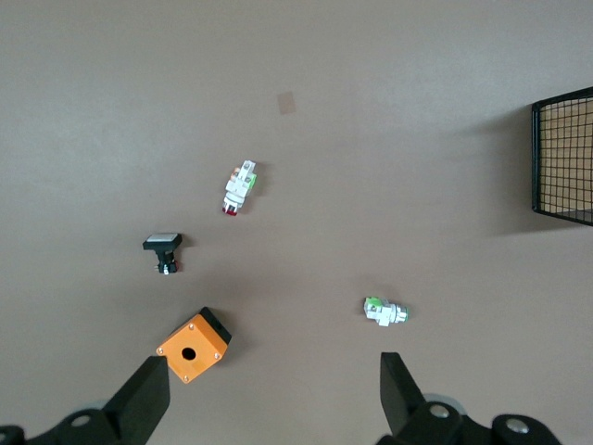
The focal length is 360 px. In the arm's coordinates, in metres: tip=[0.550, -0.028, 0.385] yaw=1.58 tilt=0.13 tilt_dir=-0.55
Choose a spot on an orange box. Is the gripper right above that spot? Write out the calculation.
Orange box: pixel (198, 345)
Going straight down, the gripper lands at: (310, 216)
Error right in the image ≈ -0.166 m
Error up in the image ≈ -0.182 m
Image right, in the arm's axes = (cos(yaw), sin(yaw)) = (cos(1.58), sin(1.58)) = (-0.009, 1.000)
Image up, in the arm's axes = (-sin(yaw), cos(yaw)) = (-1.000, -0.009)
Move = error right · image right + error up · image up = -0.166 · (-0.009, 1.000) + (-0.182) · (-1.000, -0.009) = (0.183, -0.164) m
Target = tip + move = (0.550, -0.028) + (0.183, -0.164) = (0.733, -0.192) m
Distance to move = √(0.183² + (-0.164)²) = 0.246 m
Lined up (within 0.02 m)? 0.246 ≥ 0.02, so no
